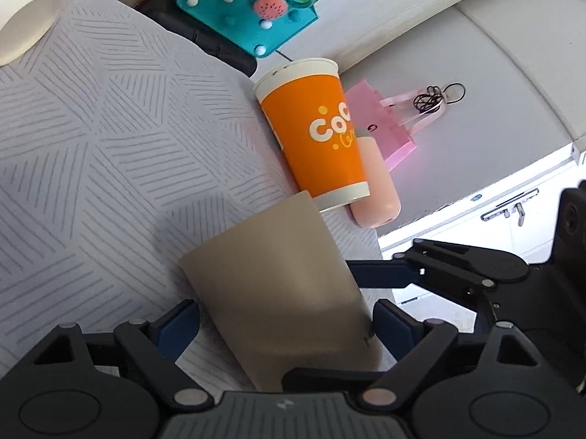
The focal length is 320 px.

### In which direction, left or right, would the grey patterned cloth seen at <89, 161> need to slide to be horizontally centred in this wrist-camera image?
right

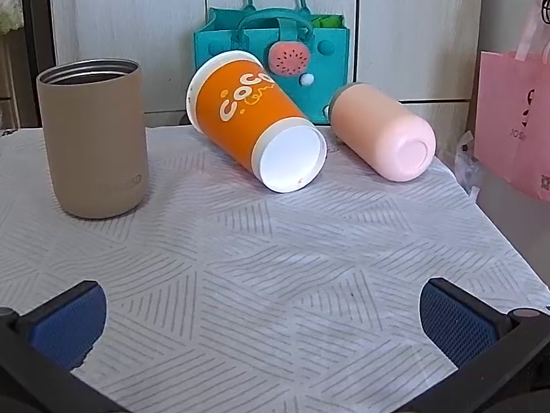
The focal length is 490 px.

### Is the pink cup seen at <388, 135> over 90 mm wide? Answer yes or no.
no

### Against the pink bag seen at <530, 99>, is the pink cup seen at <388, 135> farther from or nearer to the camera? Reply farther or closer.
closer

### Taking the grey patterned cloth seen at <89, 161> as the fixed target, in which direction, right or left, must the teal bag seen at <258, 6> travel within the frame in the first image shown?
left

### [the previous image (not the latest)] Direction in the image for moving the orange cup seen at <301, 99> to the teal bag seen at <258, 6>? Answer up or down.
up

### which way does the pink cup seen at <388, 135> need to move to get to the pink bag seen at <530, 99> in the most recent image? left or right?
right

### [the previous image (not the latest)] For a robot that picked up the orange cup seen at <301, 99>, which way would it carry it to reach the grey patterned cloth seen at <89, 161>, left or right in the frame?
left

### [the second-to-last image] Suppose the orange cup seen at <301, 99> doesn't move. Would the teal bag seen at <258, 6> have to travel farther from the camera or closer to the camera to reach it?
closer

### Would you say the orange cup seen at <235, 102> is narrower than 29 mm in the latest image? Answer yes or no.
no

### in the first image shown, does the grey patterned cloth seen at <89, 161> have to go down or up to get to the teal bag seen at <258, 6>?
up

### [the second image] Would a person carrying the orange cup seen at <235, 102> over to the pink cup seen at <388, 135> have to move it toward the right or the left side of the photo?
right

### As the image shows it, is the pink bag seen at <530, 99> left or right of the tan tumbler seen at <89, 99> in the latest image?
right

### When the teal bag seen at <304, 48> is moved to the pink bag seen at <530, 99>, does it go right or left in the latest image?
right

